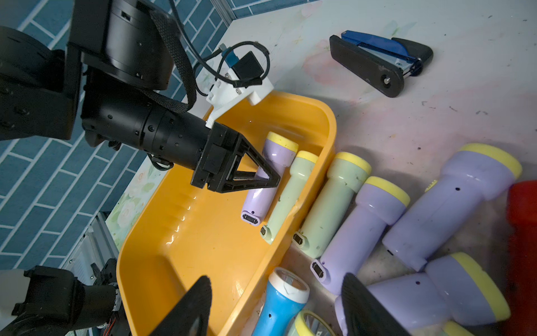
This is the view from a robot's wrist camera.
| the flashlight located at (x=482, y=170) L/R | right |
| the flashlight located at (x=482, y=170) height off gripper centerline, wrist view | up by 2 cm |
